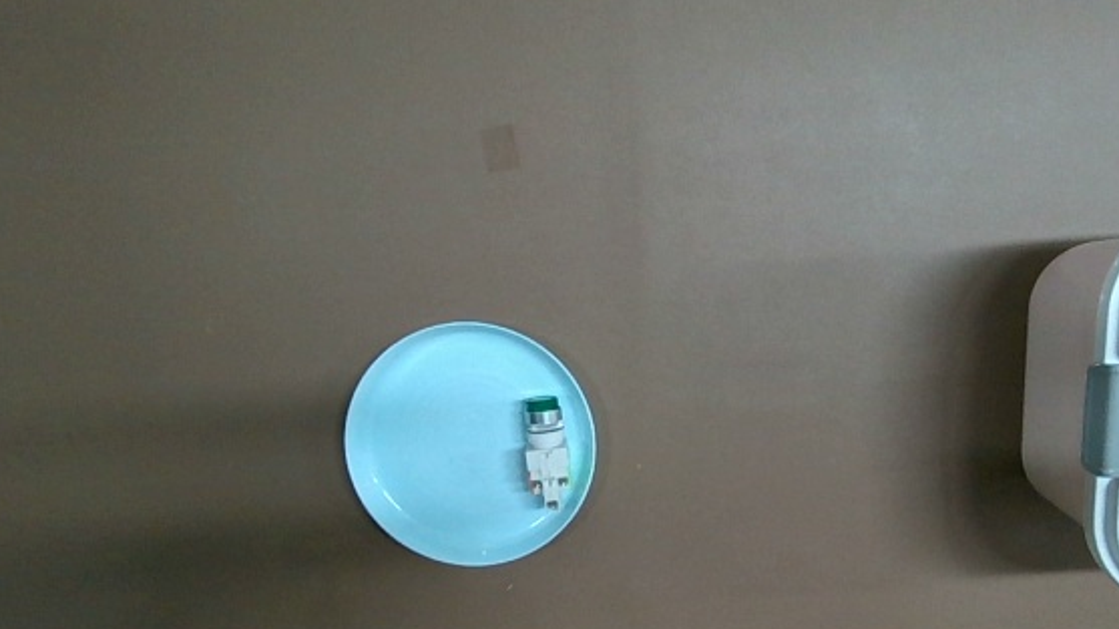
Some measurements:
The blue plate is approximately 7.3 in in width.
